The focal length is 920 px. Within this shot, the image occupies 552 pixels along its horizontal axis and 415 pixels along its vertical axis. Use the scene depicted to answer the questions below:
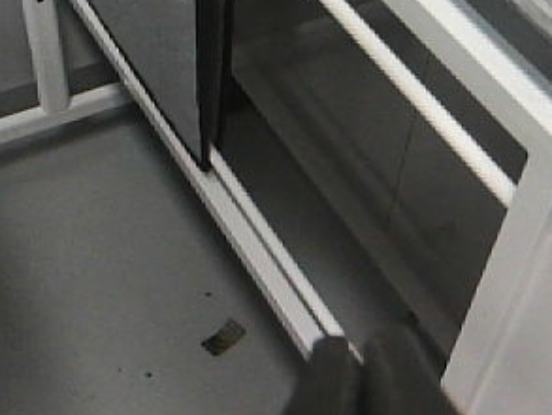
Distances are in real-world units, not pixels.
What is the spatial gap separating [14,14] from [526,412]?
889 millimetres

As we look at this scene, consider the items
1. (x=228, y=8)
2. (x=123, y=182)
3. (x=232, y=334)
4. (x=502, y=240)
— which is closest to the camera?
(x=502, y=240)

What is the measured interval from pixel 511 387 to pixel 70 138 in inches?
40.26

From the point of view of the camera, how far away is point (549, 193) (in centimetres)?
37.2

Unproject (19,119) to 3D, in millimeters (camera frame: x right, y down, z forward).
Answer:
(-348, -121, 1301)

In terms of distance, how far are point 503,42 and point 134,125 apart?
1.09 meters

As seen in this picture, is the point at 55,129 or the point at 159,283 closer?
the point at 159,283

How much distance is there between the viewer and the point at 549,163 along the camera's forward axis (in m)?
0.36

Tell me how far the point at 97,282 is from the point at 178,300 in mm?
109

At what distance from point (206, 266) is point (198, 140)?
516 mm

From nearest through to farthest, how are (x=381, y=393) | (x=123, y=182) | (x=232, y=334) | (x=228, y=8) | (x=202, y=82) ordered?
(x=381, y=393)
(x=228, y=8)
(x=202, y=82)
(x=232, y=334)
(x=123, y=182)

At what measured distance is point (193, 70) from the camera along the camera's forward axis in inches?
27.95

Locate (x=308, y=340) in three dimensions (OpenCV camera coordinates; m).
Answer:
(0.025, 0.101, 0.709)

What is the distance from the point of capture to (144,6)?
0.76 metres

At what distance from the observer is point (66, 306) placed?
1.22 m

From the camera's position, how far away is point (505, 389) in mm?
479

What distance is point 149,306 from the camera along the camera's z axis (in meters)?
1.23

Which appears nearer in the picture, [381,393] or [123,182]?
[381,393]

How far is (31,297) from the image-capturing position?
4.024ft

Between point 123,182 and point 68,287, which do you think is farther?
point 123,182

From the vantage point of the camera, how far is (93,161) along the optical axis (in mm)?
1363

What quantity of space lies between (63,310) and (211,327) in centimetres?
18.8

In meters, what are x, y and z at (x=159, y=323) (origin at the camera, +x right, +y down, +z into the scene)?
(-0.147, 0.147, 1.211)
